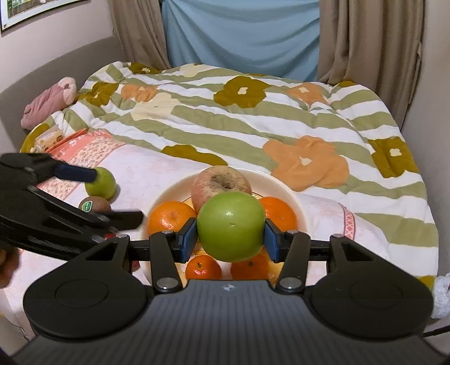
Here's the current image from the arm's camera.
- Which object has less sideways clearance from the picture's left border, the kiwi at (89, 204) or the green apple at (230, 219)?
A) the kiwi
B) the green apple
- A) the kiwi
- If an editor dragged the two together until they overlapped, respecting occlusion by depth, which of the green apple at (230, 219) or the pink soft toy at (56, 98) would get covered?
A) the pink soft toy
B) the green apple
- A) the pink soft toy
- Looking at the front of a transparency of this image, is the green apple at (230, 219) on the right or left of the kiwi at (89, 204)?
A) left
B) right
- B) right
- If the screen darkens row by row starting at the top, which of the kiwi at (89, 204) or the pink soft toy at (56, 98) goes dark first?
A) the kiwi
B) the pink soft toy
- B) the pink soft toy
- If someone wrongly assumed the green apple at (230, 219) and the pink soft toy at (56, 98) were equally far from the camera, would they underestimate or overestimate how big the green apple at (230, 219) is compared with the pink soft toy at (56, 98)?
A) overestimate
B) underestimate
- A) overestimate
